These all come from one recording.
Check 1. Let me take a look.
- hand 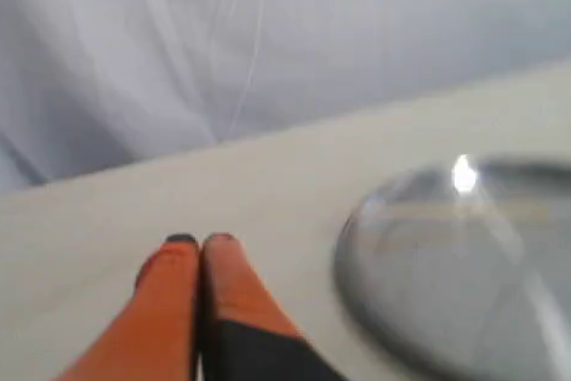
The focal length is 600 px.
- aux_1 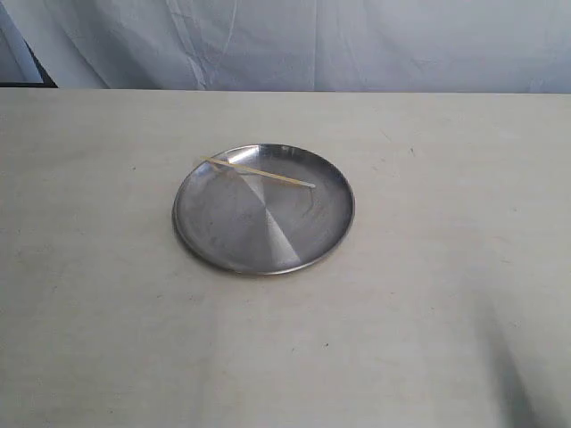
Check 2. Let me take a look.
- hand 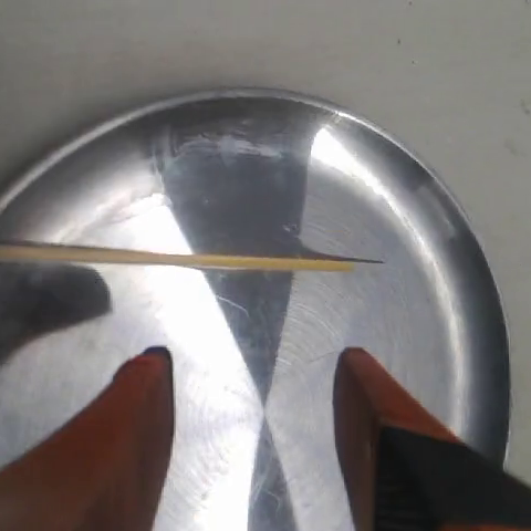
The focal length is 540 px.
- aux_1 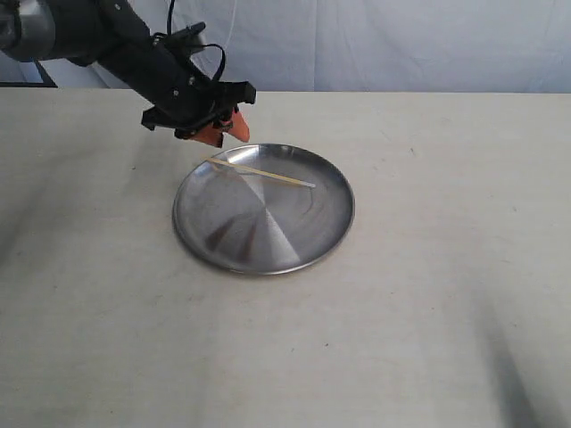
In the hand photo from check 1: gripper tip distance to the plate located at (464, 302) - 348mm
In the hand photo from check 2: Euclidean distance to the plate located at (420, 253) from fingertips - 151mm
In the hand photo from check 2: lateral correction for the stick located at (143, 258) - 40mm left
